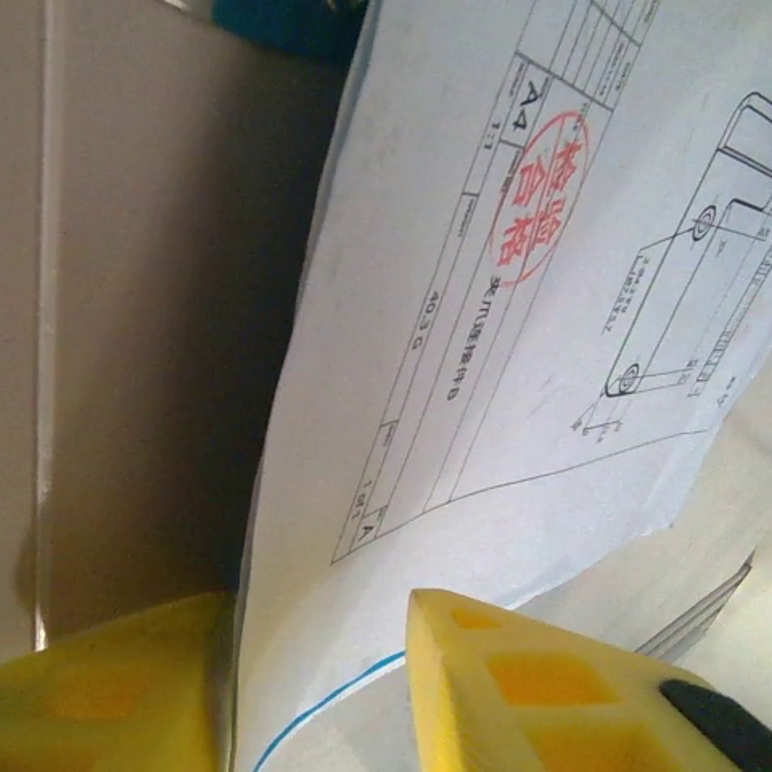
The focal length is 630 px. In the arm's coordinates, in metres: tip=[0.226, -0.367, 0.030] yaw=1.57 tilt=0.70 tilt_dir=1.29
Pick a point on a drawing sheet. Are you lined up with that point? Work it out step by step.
Drawing sheet: pixel (570, 234)
Where the gripper would land if it went straight down: (304, 601)
Gap right in the image ≈ 0.055 m
Gap up in the image ≈ 0.043 m
Image right, in the arm's axes = (cos(yaw), sin(yaw)) = (cos(1.57), sin(1.57)) = (0.001, 1.000)
Image up, in the arm's axes = (-sin(yaw), cos(yaw)) = (-1.000, 0.001)
Move = gap right * image right + gap up * image up = 0.055 * (0.001, 1.000) + 0.043 * (-1.000, 0.001) = (-0.043, 0.055) m
New position = tip + move = (0.226, -0.367) + (-0.043, 0.055) = (0.183, -0.312) m
Length of the move = sqrt((-0.043)^2 + 0.055^2) = 0.070 m
Lined up (within 0.02 m)? 0.070 >= 0.02, so no
